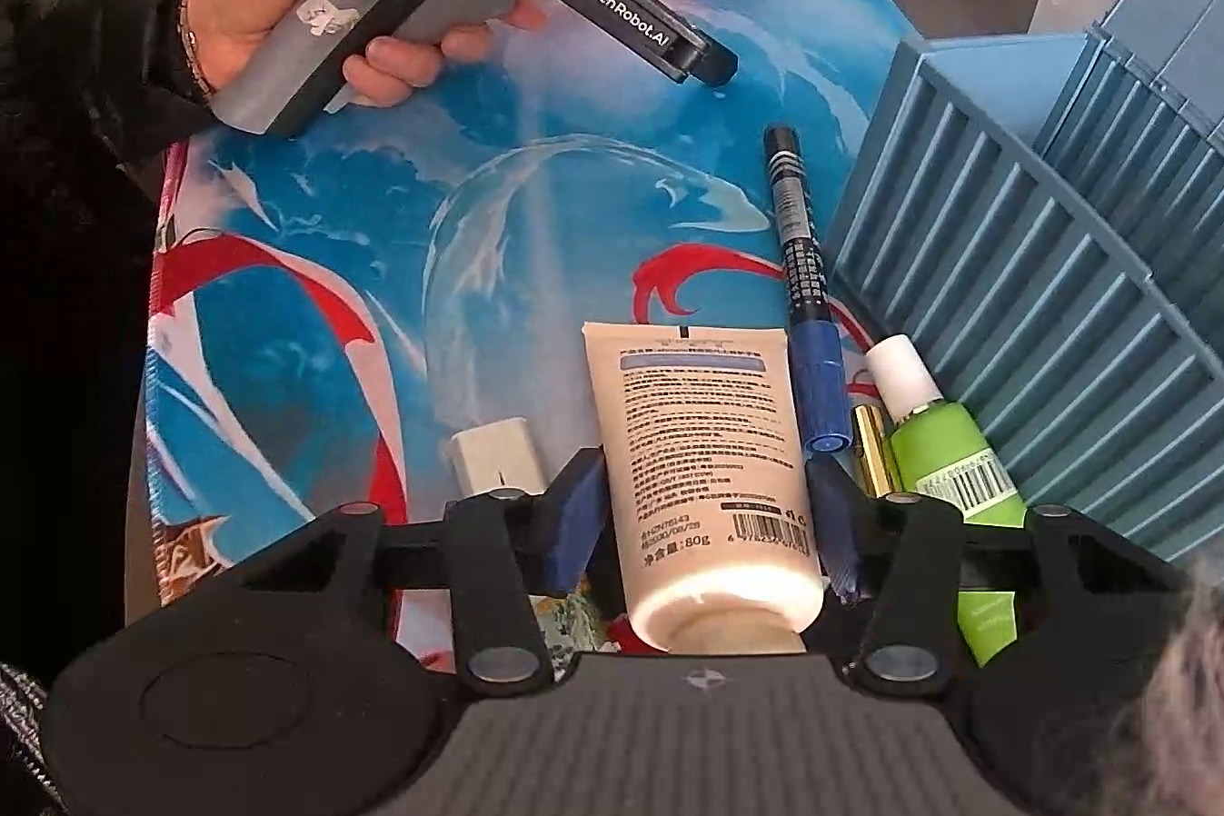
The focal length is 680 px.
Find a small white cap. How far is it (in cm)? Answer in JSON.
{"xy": [905, 384], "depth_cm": 19.1}
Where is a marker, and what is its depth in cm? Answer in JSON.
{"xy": [814, 343], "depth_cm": 19.7}
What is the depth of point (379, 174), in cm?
24.0
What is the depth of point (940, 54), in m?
0.173
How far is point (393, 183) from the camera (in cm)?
23.8
